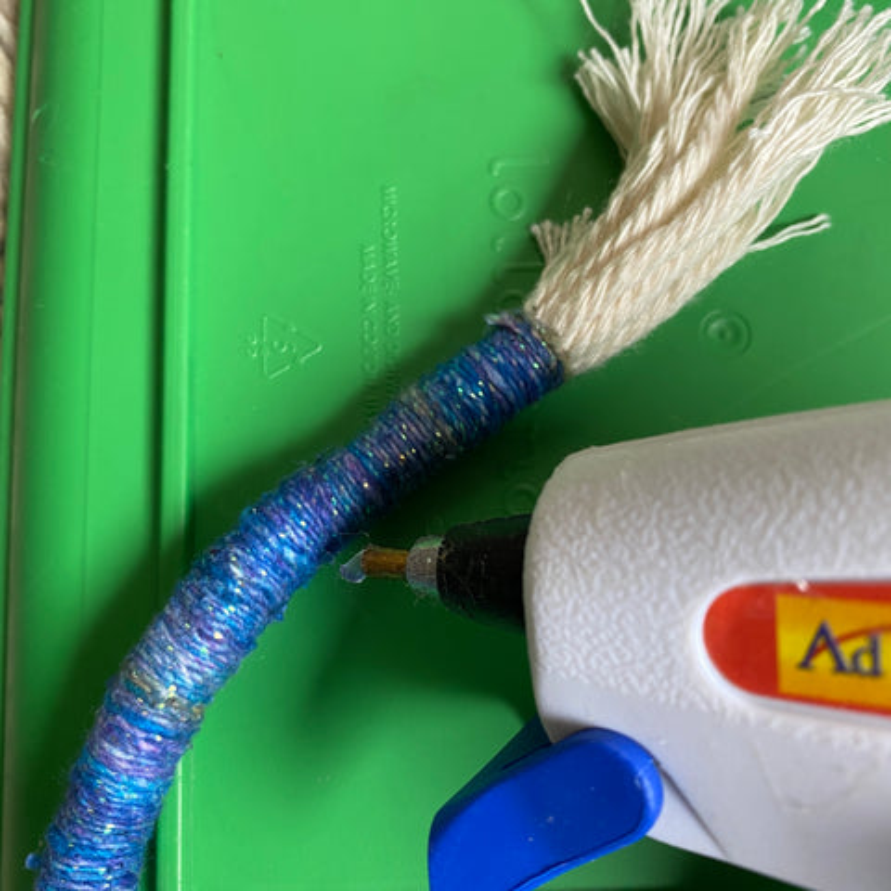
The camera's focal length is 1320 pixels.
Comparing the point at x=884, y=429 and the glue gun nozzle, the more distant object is the glue gun nozzle.
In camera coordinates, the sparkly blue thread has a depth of 15.6 centimetres.
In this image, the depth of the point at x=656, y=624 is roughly 13.2 centimetres.
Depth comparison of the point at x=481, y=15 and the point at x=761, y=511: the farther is the point at x=481, y=15.
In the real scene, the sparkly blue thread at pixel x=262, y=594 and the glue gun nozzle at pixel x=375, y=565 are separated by 1.4 centimetres, point to point.
